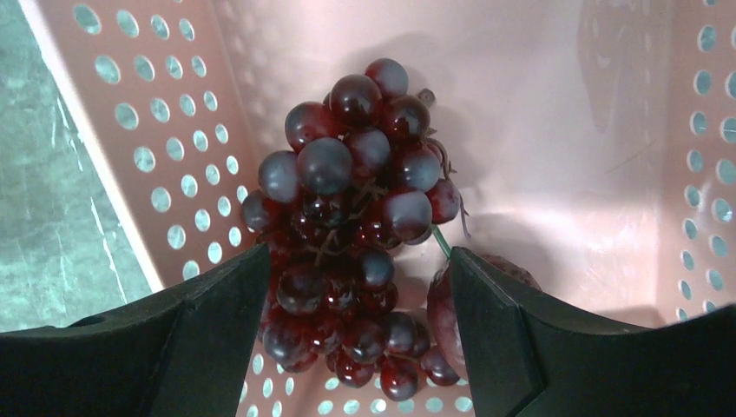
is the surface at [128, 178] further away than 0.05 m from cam Yes.
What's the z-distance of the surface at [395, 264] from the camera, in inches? Around 8.1 in.
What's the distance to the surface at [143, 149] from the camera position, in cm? Around 12.9 cm.
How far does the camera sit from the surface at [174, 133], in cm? Around 14.3 cm.
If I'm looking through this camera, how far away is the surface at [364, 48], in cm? Around 16.9 cm.
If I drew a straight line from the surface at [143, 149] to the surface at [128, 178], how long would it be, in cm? Around 1.3 cm.
